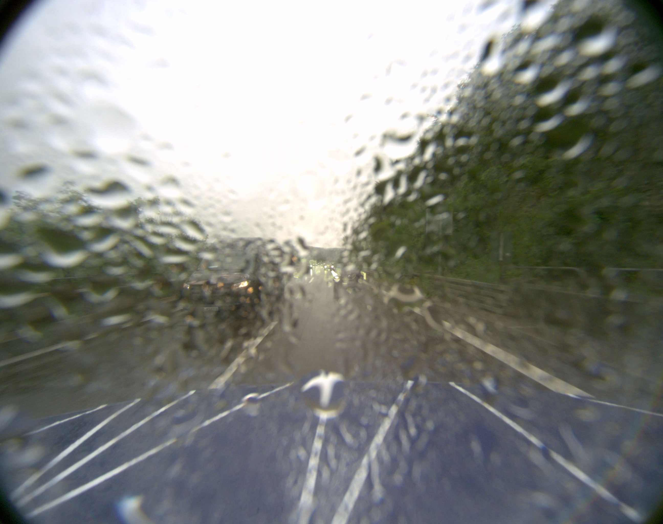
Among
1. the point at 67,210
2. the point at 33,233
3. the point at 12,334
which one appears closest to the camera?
the point at 12,334

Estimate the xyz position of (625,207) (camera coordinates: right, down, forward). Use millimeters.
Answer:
(10035, -1938, 7977)

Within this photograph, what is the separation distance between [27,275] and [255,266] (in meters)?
13.5

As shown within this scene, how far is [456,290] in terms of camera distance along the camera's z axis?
721 centimetres

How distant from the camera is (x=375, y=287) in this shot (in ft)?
46.5

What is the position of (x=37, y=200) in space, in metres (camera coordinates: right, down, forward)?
(-15.81, -3.41, 12.45)

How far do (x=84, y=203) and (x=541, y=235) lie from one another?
23.7m

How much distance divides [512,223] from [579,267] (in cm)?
315

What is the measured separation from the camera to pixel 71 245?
40.5ft

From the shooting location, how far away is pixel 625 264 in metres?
7.91

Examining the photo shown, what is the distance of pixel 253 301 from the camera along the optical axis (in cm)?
694

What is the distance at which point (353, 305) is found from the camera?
28.5 feet

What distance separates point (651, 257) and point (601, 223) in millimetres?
1708

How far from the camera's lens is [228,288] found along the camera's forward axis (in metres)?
6.28

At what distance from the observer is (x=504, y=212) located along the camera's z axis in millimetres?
12832

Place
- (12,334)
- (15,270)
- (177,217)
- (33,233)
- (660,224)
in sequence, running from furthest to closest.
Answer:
(177,217) > (15,270) > (33,233) > (660,224) > (12,334)

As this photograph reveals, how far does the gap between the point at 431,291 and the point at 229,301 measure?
23.4 feet

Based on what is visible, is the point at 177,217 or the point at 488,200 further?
the point at 177,217

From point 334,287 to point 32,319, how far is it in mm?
11287

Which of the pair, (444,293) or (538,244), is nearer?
(444,293)

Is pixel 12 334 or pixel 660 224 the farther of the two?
pixel 660 224

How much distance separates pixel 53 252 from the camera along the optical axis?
12.6 meters

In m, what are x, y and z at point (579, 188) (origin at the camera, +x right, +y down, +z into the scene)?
(10.57, -3.27, 9.98)
